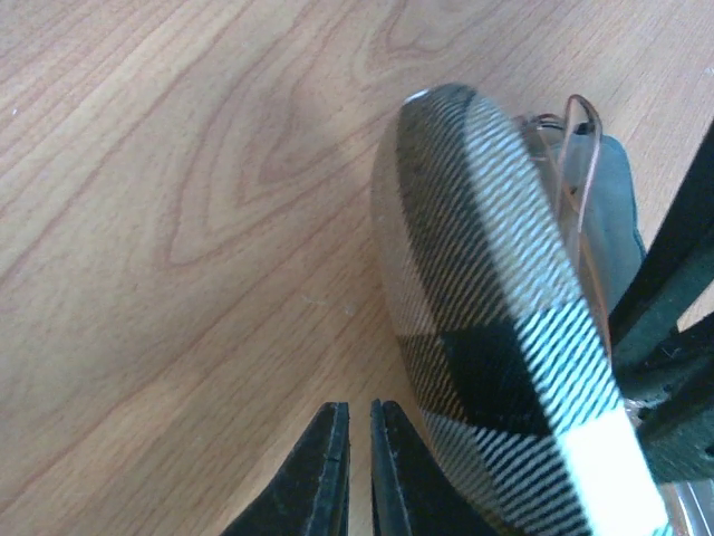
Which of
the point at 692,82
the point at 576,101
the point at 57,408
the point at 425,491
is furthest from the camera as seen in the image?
the point at 692,82

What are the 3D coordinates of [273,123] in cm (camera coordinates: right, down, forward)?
(-2.3, -4.2, 12.7)

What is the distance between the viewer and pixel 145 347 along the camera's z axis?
10.4cm

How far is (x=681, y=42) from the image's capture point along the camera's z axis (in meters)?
0.20

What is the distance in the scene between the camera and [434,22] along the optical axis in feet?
0.51

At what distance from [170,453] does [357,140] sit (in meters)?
0.10

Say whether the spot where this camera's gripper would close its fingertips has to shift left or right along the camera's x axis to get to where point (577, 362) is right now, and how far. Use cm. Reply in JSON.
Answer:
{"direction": "right", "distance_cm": 3.4}

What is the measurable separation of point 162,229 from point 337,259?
0.154 ft

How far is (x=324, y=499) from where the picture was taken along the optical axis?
6.1cm

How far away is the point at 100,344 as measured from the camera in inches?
3.99

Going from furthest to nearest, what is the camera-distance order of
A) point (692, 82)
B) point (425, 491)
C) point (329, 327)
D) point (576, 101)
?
point (692, 82), point (576, 101), point (329, 327), point (425, 491)

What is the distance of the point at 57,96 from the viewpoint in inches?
4.25

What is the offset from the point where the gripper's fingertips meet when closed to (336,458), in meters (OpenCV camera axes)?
(-0.004, -0.003, -0.022)

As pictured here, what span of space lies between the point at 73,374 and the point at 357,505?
77 mm

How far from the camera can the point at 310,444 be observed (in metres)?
0.07

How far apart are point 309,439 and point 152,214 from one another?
0.233 ft

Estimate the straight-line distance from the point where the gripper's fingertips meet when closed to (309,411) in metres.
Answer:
0.02

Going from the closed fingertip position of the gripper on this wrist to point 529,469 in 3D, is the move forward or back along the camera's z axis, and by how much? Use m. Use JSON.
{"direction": "back", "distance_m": 0.025}

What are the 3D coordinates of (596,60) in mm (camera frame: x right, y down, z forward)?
(102, -88, 181)

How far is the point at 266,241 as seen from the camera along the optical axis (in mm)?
119

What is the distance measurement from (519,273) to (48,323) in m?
0.10

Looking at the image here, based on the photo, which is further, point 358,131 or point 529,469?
point 358,131

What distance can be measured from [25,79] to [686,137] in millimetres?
246

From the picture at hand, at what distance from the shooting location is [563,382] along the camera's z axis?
0.222 ft

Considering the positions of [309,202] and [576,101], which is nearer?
[309,202]

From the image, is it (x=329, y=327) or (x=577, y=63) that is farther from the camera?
(x=577, y=63)

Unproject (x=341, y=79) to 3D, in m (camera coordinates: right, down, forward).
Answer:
(-0.004, -0.060, 0.137)
